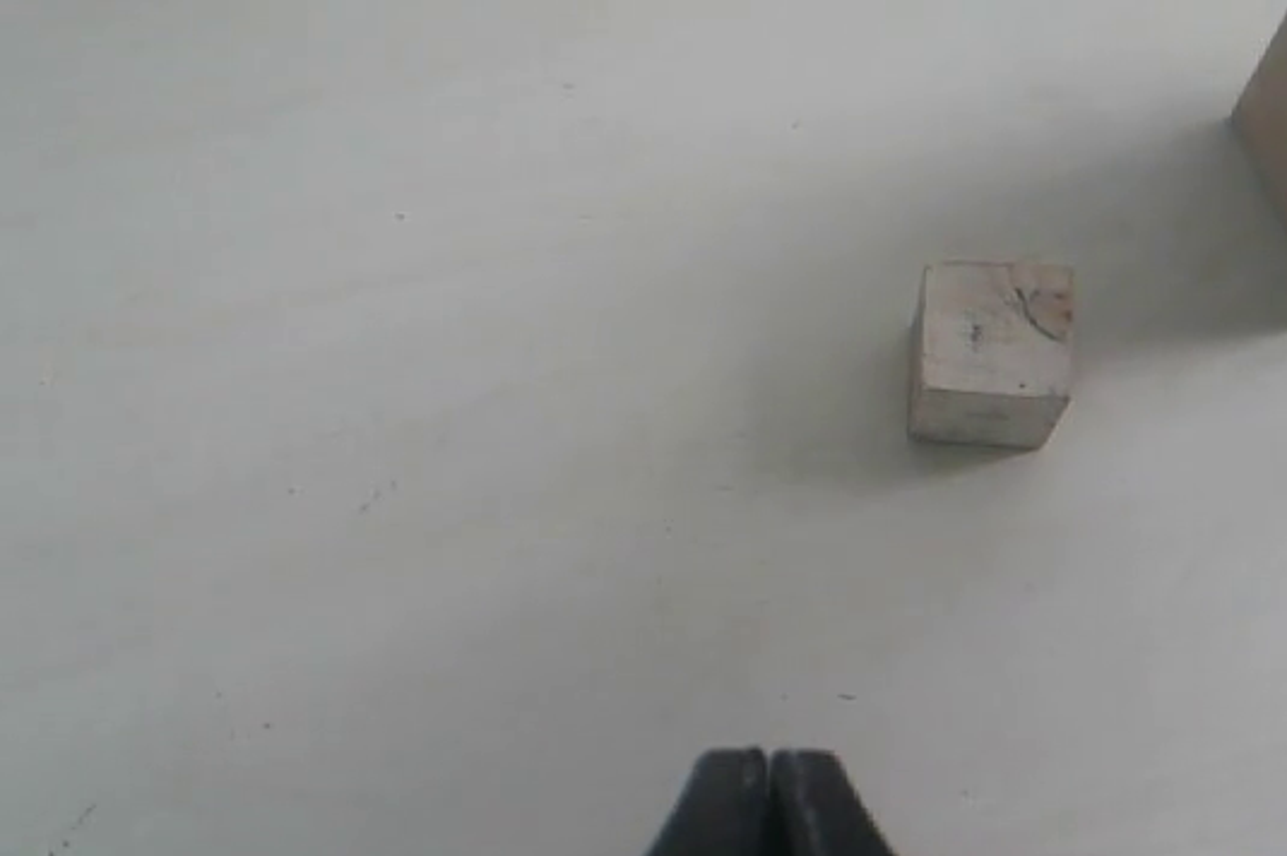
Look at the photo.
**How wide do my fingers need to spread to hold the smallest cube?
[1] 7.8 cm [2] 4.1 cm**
2

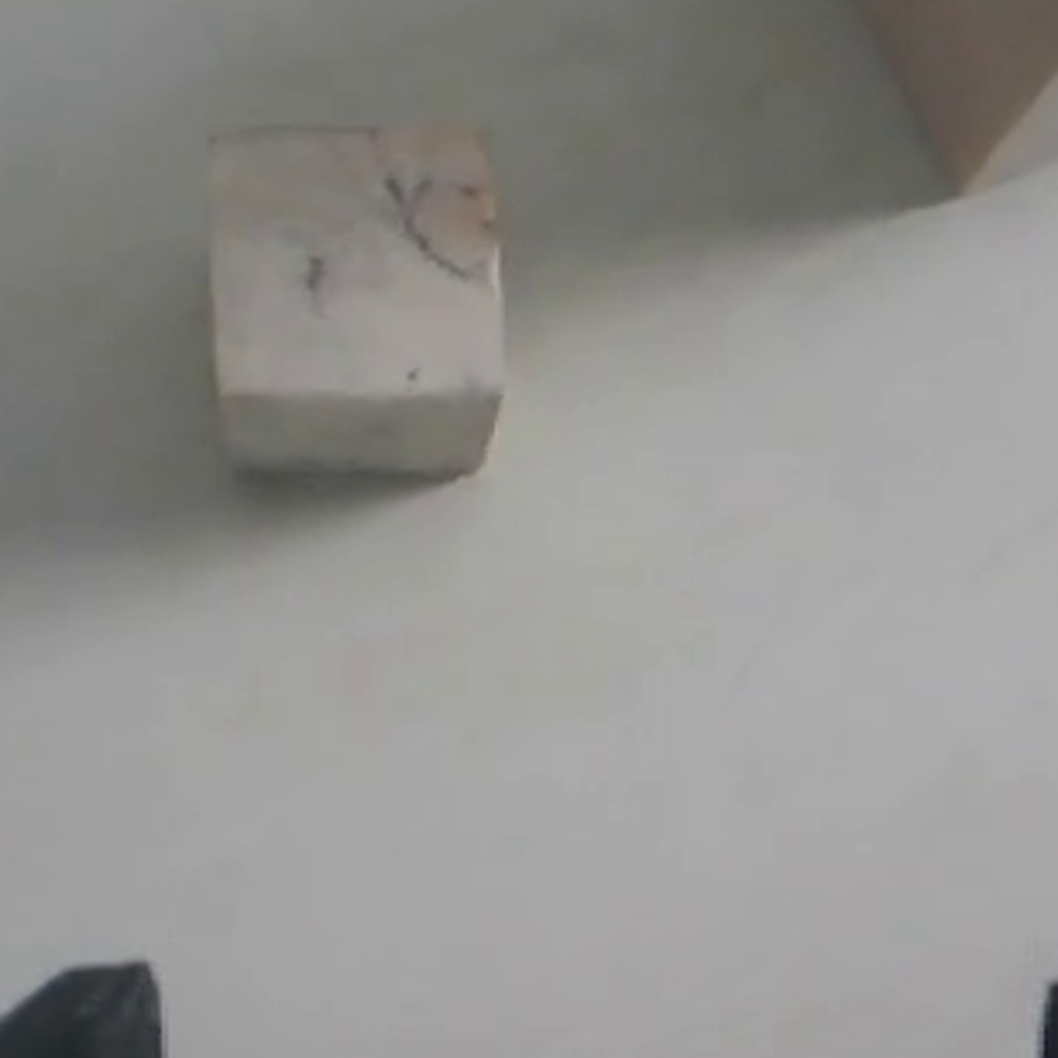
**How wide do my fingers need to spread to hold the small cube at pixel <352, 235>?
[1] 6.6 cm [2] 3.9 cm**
2

